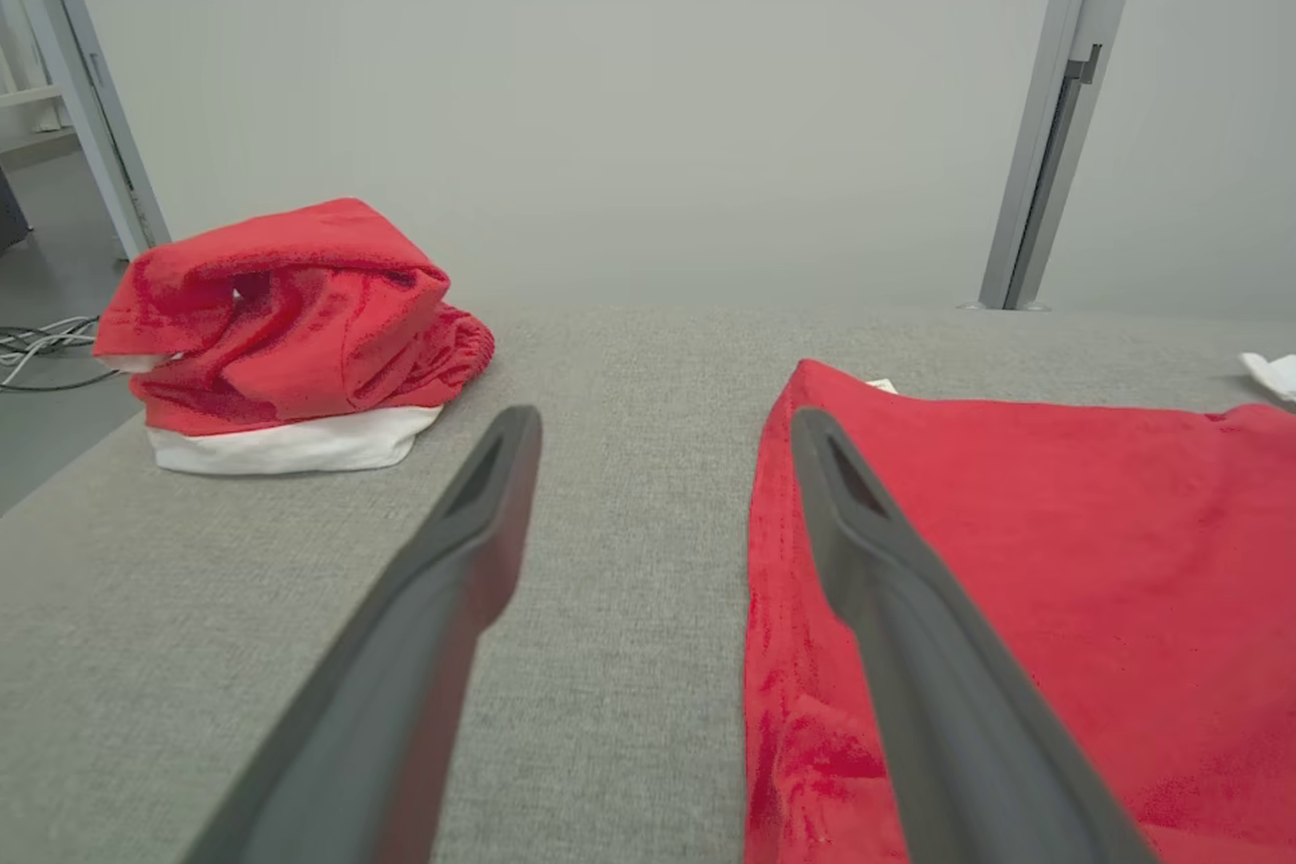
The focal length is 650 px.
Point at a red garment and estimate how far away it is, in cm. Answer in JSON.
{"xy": [339, 338], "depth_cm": 27.0}
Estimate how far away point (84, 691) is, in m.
0.20
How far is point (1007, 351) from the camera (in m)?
0.36
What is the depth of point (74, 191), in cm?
199.2
